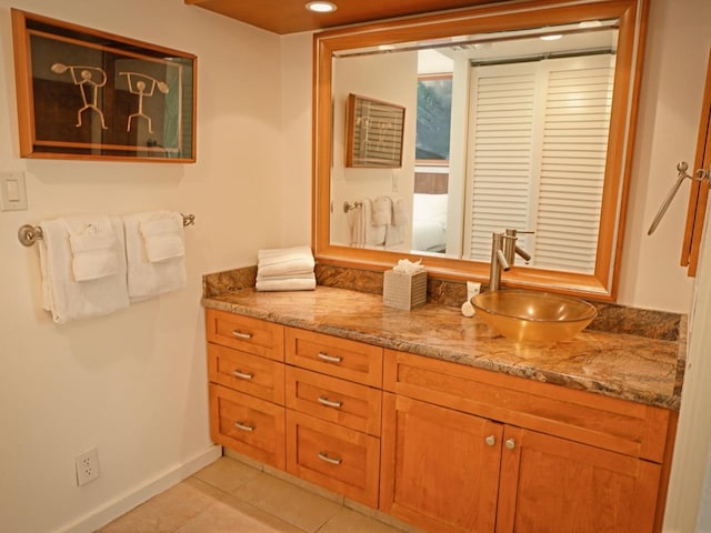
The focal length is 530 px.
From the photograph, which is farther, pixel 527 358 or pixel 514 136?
pixel 514 136

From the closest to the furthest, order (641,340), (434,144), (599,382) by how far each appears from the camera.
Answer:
(599,382), (641,340), (434,144)

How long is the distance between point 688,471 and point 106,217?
186 centimetres

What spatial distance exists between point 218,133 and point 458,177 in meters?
1.08

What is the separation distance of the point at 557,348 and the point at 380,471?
808 mm

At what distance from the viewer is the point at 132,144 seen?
6.42ft

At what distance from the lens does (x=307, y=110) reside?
8.56 feet

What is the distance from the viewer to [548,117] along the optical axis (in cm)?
202

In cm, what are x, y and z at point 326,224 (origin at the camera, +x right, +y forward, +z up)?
(-15, 264, 21)

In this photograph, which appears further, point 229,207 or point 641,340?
point 229,207

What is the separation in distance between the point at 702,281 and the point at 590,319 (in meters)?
1.07

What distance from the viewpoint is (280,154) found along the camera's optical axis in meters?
2.72

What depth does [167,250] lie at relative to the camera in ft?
6.69

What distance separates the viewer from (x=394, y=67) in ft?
7.72

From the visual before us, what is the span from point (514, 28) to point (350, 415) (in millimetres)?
1631

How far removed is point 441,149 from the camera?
227cm

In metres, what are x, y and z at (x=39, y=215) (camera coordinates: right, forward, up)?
(-1.05, 1.76, 0.17)

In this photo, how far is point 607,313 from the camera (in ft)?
6.54

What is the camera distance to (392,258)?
2473 millimetres

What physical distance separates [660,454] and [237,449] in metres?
1.74

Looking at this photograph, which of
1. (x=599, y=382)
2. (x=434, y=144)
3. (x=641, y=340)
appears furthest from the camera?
(x=434, y=144)

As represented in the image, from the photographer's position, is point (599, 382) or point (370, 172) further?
point (370, 172)

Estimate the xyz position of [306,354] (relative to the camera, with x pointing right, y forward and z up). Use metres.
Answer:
(-0.20, 2.13, -0.36)
